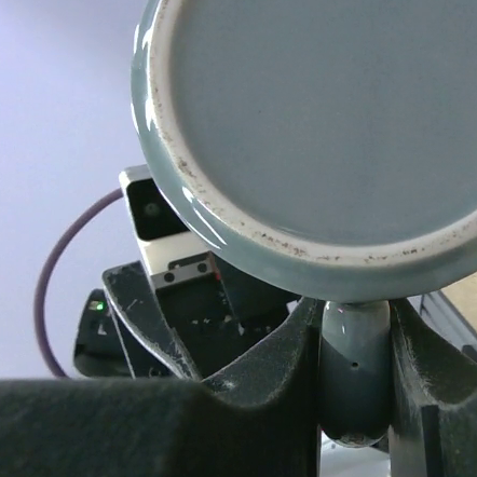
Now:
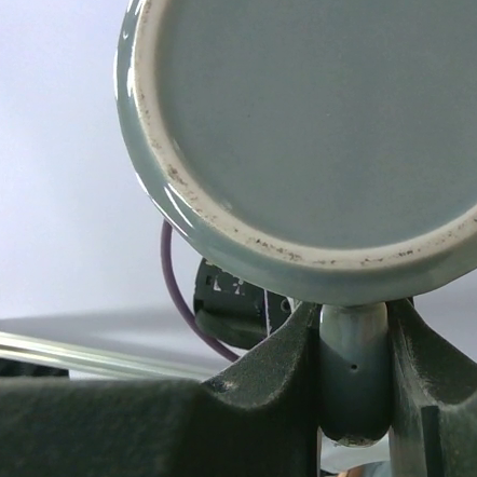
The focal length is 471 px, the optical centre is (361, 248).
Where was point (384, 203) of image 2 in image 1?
moved
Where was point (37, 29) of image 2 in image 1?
out of view
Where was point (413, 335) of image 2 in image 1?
on the gripper
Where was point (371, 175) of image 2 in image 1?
moved
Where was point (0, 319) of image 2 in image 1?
out of view
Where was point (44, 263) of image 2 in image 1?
out of view
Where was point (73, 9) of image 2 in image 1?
out of view
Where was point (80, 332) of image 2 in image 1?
out of view
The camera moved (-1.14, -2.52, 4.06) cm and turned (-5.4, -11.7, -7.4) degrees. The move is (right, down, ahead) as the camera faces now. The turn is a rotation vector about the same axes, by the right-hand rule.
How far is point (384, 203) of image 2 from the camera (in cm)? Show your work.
In image 1: it moved, so can't triangulate
Depth by eye ≈ 9.4 cm
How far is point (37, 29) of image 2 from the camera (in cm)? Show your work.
In image 1: out of view, so can't triangulate
Depth by eye ≈ 62.9 cm
